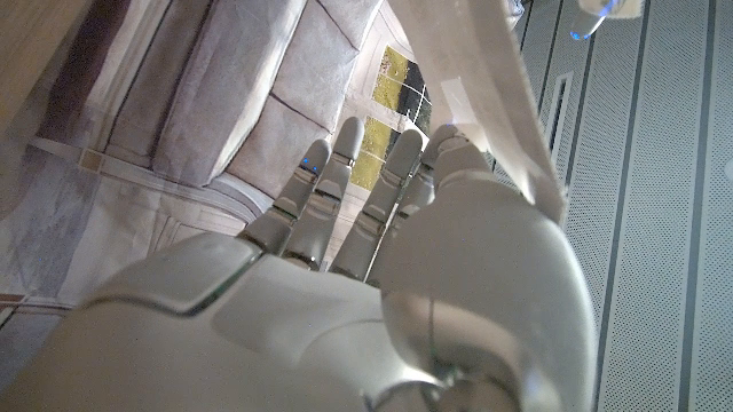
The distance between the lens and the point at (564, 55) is fifty-two inches.
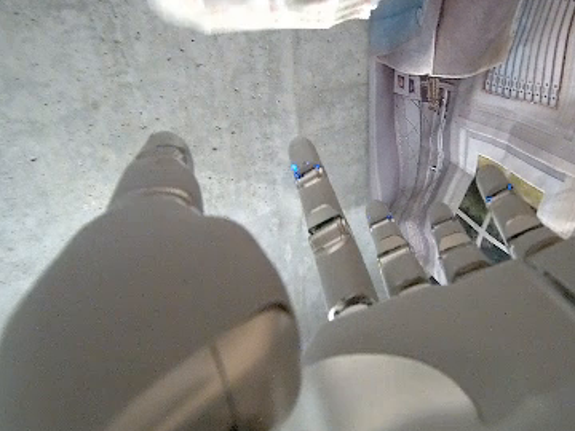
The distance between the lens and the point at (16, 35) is twenty-five inches.
